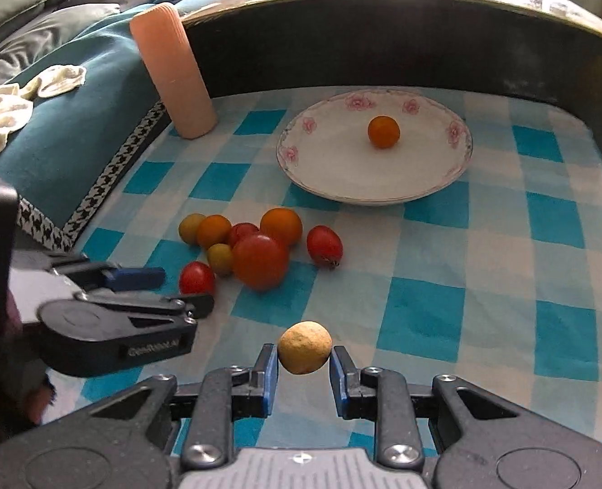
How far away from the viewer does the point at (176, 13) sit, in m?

Approximately 0.303 meters.

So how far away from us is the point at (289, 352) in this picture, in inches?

Approximately 5.2 inches.

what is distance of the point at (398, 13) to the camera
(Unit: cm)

Approximately 30.3 centimeters.

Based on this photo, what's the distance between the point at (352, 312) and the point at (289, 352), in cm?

Approximately 10.5 centimeters.

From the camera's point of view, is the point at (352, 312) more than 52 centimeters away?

Nope.

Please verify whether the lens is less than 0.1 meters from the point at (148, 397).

Yep.

